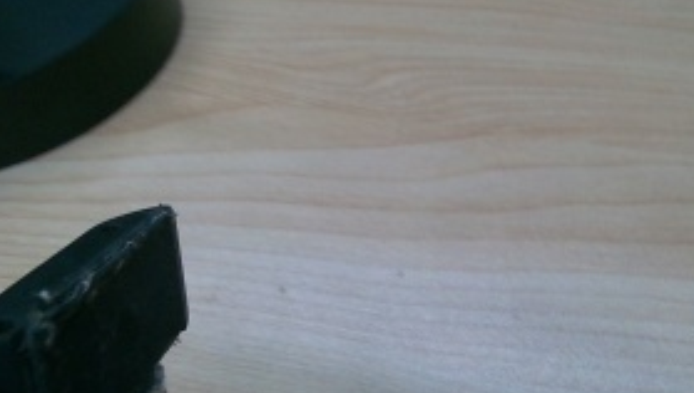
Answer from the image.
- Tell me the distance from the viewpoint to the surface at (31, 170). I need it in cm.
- Around 18.8 centimetres.
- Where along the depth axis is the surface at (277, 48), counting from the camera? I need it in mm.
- About 220 millimetres from the camera.
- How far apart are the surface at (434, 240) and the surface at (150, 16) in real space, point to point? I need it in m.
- About 0.133 metres, straight-line.
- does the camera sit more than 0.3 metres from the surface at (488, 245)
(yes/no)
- no
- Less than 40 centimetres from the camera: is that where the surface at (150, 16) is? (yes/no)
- yes
